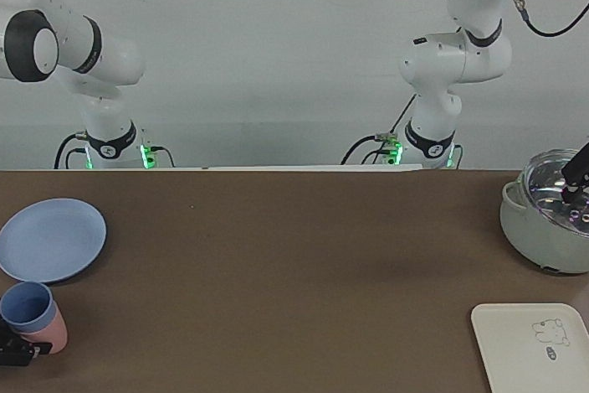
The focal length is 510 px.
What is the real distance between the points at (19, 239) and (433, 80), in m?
0.967
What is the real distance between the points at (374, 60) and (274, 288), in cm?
104.1
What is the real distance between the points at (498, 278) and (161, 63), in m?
1.249
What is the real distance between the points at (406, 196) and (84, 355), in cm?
78.5
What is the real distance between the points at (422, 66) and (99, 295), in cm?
83.8
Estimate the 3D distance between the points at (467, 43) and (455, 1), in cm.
10.5
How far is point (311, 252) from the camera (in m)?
1.107
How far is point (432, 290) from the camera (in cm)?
105.4
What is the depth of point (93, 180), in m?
1.219
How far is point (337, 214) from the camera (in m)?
1.171
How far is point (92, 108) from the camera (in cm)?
118.5
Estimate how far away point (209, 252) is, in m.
1.104
